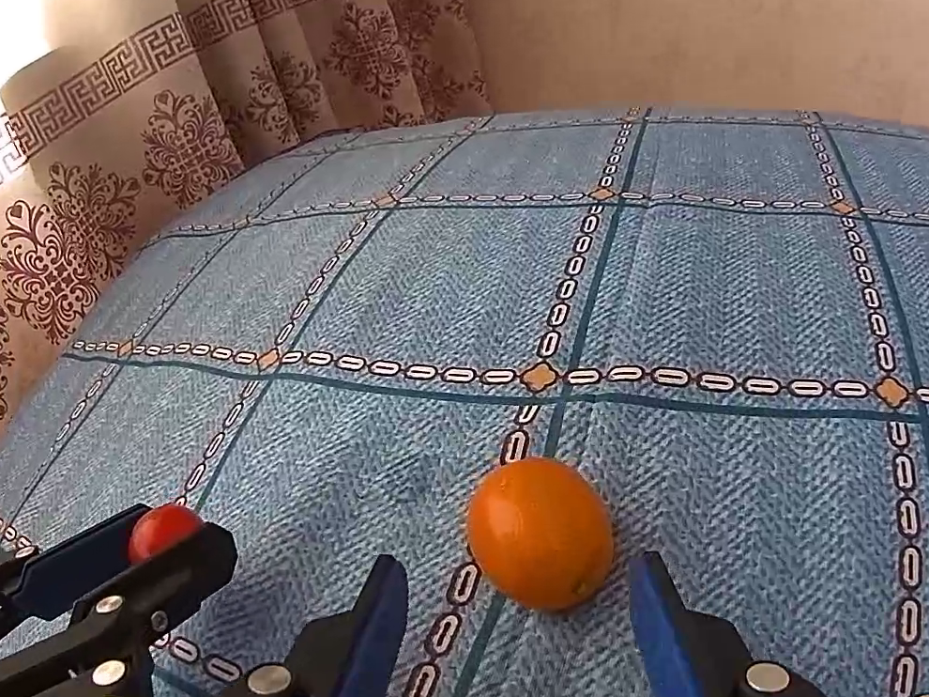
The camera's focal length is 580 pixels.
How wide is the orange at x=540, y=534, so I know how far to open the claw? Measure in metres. about 0.043 m
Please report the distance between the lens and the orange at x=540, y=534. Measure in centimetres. about 13.9 cm
